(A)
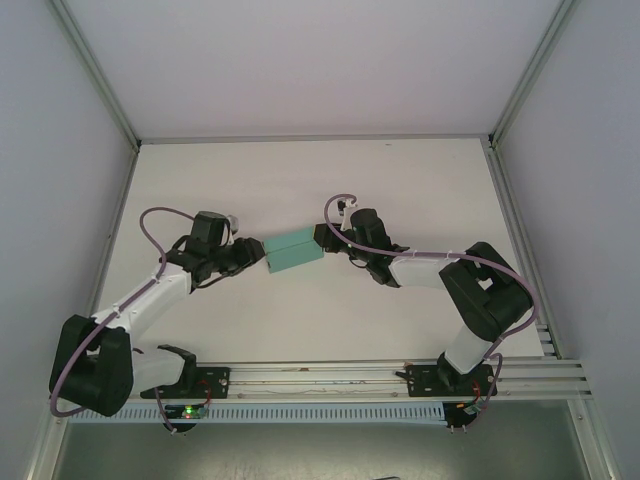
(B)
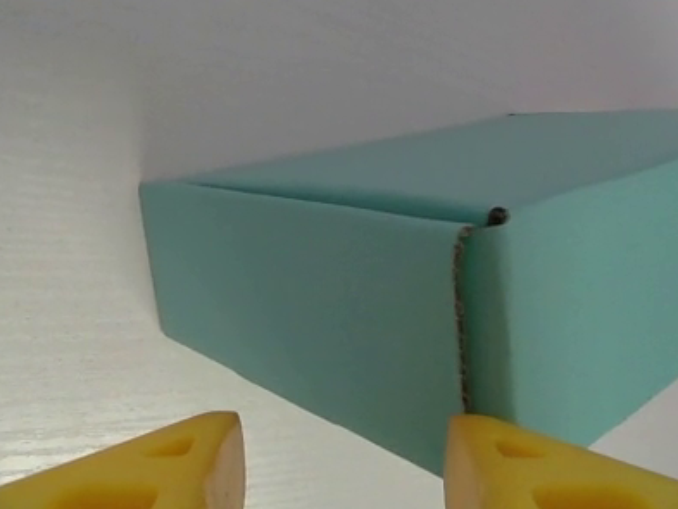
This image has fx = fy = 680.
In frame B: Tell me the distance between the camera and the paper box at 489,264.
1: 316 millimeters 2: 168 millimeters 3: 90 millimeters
3
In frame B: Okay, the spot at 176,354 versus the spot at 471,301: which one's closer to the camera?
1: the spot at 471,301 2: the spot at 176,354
1
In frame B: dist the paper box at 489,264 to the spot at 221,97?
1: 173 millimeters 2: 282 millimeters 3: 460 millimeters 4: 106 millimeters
4
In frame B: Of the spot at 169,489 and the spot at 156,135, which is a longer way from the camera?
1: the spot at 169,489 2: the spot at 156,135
2
